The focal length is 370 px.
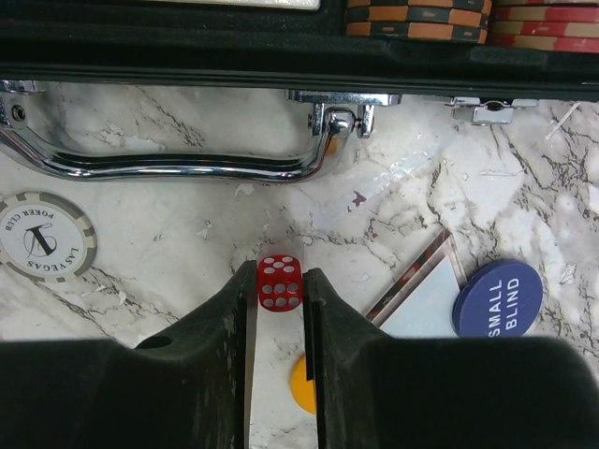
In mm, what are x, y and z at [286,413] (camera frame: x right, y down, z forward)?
(-8, 102, 199)

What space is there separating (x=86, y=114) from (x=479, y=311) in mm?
183

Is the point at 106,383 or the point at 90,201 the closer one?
the point at 106,383

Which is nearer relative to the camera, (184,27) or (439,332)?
(184,27)

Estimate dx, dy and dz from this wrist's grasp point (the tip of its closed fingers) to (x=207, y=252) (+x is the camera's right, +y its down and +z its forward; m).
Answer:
(-0.035, -0.009, 0.009)

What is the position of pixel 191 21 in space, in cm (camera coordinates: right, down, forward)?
(-3.1, -5.8, 10.3)

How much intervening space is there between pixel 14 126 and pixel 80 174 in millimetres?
28

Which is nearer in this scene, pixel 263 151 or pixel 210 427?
pixel 210 427

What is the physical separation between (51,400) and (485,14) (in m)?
0.115

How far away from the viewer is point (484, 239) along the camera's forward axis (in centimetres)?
16.7

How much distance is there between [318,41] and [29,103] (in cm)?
10.8

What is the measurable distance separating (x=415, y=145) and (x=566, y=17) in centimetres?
6.3

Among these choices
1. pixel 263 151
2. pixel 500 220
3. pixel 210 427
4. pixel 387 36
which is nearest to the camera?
pixel 210 427

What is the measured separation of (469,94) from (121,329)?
17.1cm

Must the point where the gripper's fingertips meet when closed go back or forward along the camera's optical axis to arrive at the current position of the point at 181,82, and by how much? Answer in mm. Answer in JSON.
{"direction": "back", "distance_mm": 47}

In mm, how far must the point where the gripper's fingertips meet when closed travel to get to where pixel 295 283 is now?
7

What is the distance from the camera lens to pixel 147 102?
5.24 inches

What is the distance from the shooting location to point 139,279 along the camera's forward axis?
161mm

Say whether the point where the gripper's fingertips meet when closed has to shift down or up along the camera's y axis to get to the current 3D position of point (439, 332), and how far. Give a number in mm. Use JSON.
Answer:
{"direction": "down", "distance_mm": 31}

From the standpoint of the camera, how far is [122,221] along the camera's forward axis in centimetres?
15.0

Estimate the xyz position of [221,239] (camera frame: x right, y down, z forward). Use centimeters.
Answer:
(-3.5, 0.5, 15.6)

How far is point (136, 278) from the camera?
0.527 feet

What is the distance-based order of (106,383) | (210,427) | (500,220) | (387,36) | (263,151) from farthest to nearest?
(500,220) → (263,151) → (387,36) → (210,427) → (106,383)

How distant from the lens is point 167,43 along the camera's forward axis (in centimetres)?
8.9

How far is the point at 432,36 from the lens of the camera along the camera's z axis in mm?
89

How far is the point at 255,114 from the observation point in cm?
13.8

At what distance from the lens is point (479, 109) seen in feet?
0.361
